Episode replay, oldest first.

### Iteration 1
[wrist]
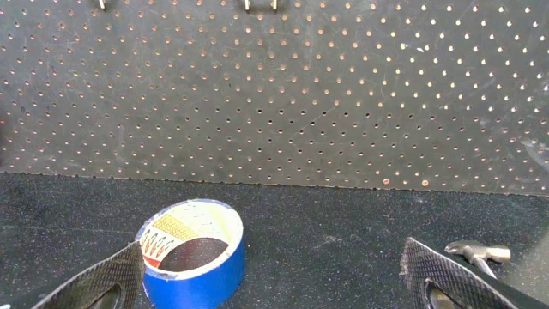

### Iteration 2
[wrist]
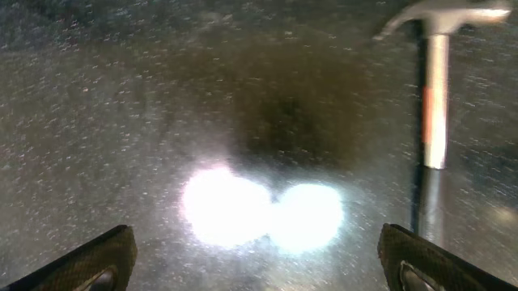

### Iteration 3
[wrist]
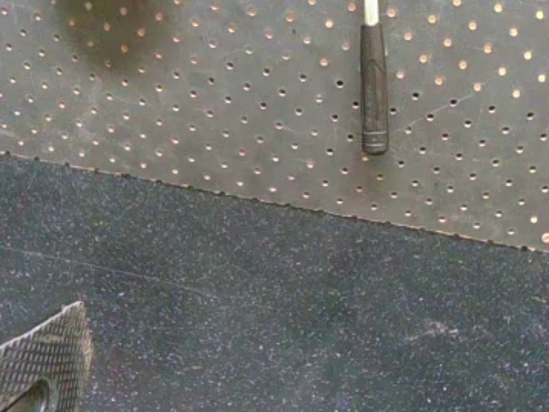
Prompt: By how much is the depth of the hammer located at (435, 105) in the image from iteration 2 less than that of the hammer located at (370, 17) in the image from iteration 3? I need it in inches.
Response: 5.3 in

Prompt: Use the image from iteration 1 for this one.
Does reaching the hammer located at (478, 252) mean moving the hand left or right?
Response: right

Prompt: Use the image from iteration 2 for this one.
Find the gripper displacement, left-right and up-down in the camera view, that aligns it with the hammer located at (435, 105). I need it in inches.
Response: right by 4.3 in; up by 0.8 in

